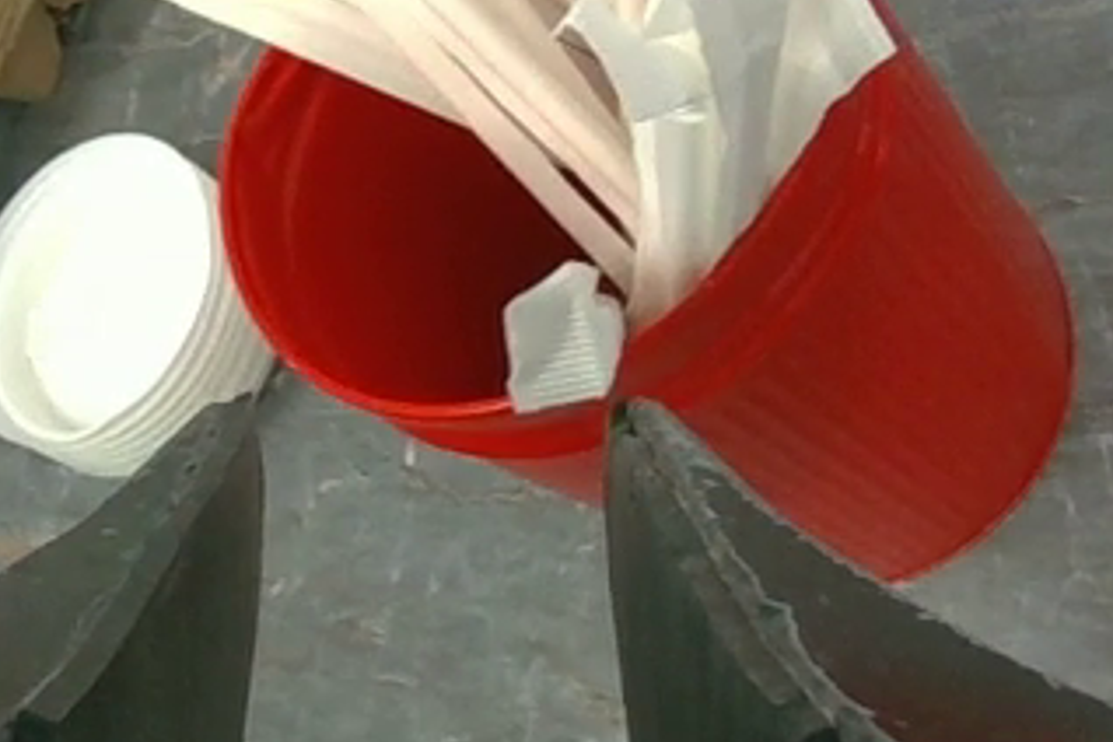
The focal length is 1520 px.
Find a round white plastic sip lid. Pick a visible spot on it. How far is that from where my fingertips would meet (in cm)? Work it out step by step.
Where the fingertips would meet: pixel (431, 431), depth ≈ 15.0 cm
Round white plastic sip lid: pixel (99, 253), depth ≈ 42.1 cm
Forward = object depth - fingertip depth = 42.1 - 15.0 = 27.1 cm
Right of the fingertips ≈ -9.5 cm
Down from the fingertips ≈ -1.9 cm
Total distance = √(forward² + right² + down²) = √(27.1² + (-9.5)² + (-1.9)²) = 28.8 cm
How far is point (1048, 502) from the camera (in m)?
0.311
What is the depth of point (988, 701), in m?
0.075
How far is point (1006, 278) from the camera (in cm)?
27.3
